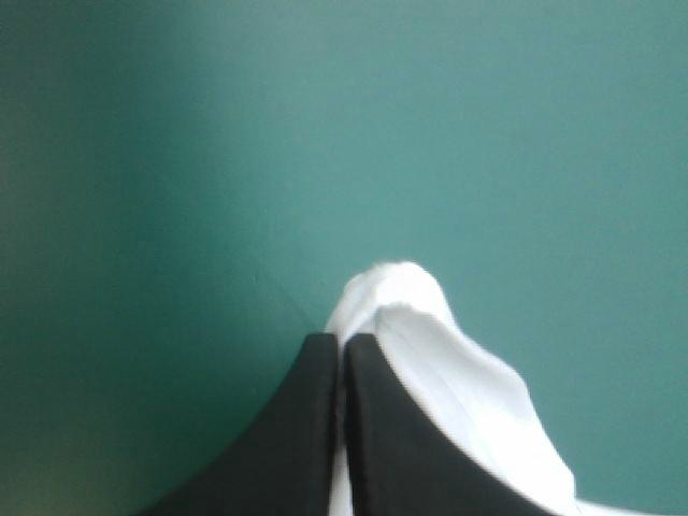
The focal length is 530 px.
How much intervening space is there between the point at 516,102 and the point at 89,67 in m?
0.209

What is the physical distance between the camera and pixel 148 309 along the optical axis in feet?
0.735

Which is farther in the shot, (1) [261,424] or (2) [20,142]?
(2) [20,142]

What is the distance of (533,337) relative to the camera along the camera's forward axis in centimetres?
23.2

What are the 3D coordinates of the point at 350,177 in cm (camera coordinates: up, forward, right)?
(2.5, 25.1, 0.5)

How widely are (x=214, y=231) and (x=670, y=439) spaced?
0.697 ft

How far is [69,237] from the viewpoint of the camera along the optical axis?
231mm

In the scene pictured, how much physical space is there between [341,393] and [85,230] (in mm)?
170

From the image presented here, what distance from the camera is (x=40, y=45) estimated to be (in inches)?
9.99

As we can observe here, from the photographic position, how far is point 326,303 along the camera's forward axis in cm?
23.1

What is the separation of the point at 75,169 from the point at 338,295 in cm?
13.0

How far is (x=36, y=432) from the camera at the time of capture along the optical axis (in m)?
0.205

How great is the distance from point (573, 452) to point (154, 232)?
7.82 inches

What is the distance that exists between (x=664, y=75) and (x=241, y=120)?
217 millimetres

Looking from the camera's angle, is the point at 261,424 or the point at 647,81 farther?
the point at 647,81

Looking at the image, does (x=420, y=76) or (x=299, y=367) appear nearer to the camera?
(x=299, y=367)

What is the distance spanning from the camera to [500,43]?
27.7cm

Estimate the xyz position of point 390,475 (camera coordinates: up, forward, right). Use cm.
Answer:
(-3.0, 6.6, 0.6)

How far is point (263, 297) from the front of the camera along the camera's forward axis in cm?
22.9

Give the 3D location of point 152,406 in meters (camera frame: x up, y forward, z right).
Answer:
(-0.069, 0.211, -0.074)

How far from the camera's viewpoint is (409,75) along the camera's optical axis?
0.270 meters
